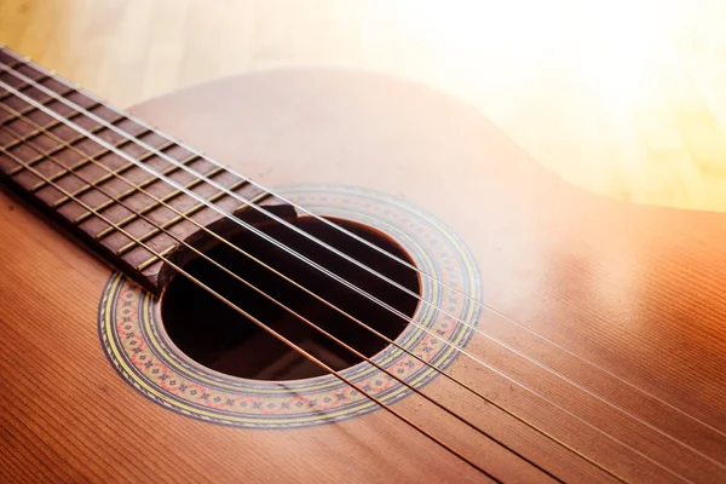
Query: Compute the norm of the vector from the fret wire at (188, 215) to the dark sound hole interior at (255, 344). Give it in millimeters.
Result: 56 mm
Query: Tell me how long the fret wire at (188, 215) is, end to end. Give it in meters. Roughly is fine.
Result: 0.05 m
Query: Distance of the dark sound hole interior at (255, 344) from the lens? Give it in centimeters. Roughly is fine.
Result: 39 cm
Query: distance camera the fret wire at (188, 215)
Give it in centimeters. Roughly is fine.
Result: 36 cm
